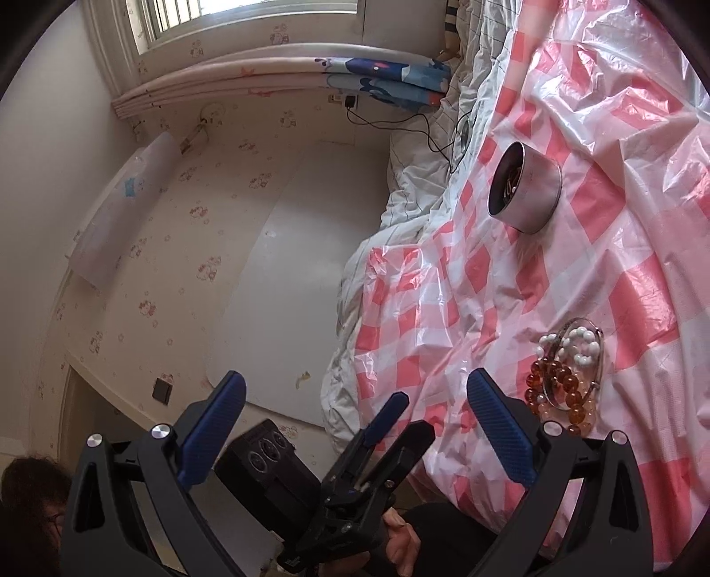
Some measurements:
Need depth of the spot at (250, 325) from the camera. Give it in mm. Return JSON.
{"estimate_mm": 960}
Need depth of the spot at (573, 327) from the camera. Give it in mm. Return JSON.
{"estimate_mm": 155}
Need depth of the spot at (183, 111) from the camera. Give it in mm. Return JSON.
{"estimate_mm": 1227}
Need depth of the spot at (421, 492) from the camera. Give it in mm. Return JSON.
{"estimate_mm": 377}
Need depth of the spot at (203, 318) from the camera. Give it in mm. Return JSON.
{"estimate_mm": 963}
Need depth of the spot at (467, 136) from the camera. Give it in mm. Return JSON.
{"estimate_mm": 623}
